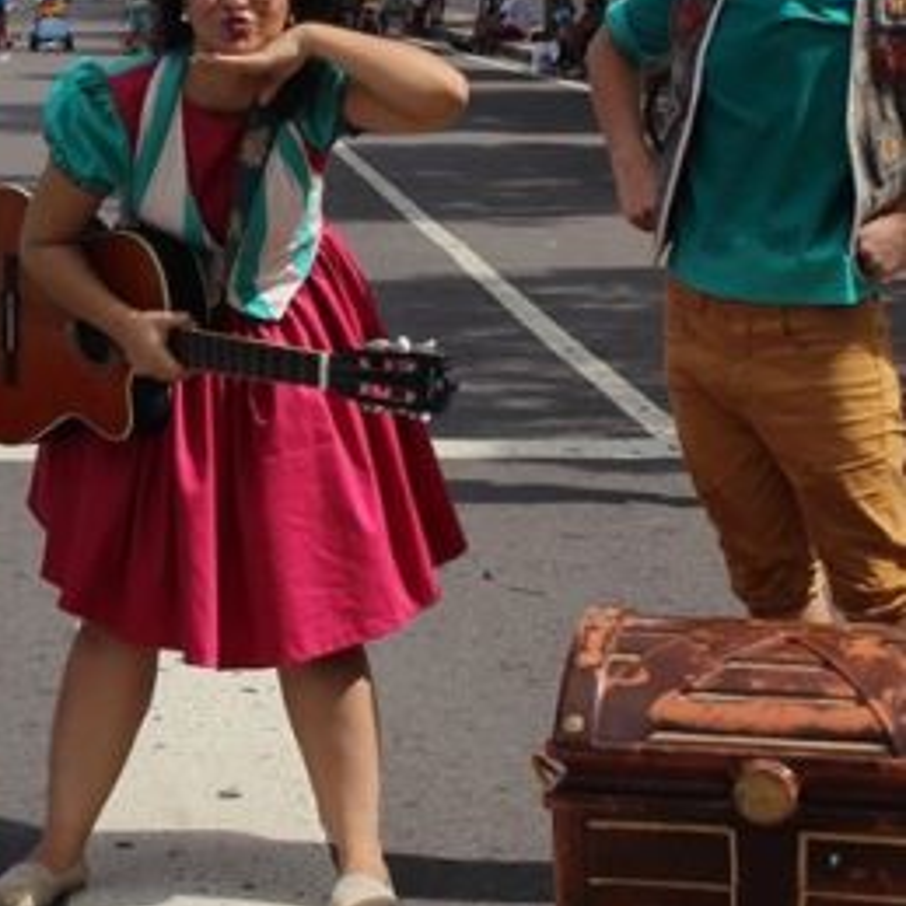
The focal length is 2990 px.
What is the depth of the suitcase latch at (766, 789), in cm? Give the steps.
Edge pixels: (732, 793), (800, 793)
Real size ≈ 9.1 cm
Size in pixels = 800 - 732 = 68 px
Distance from the camera = focal length × real size / size in pixels = 2990 × 9.1 / 68 = 400.1 cm
